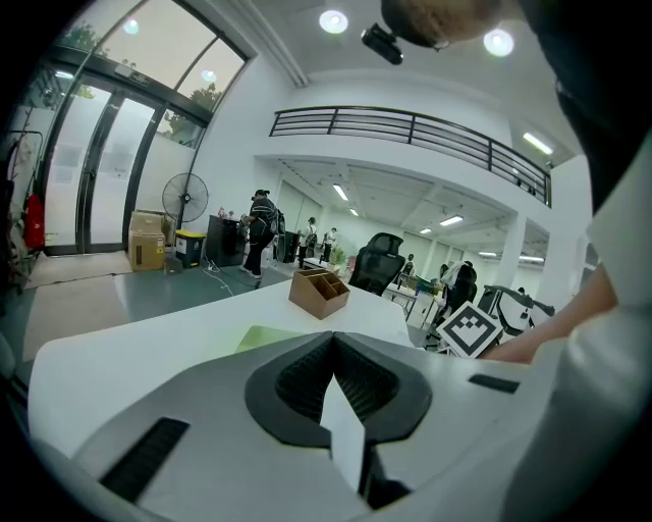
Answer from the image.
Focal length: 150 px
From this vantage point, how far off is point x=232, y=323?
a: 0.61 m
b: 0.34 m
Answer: b: 0.34 m
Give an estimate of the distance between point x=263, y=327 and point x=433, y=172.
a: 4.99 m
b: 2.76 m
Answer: b: 2.76 m
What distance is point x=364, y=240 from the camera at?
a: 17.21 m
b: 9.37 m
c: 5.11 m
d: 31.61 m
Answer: c: 5.11 m
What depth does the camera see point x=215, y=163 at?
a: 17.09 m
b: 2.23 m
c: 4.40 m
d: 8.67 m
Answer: b: 2.23 m
